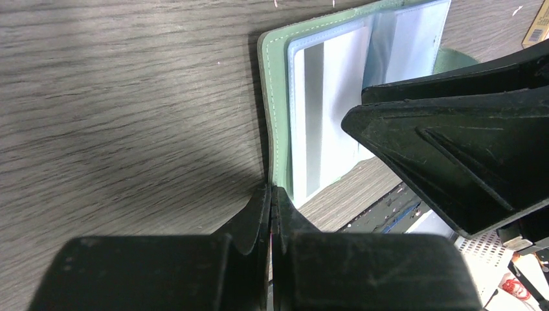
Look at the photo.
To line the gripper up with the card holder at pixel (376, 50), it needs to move 0.061 m to the right.
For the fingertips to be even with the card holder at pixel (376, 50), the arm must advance 0.063 m.
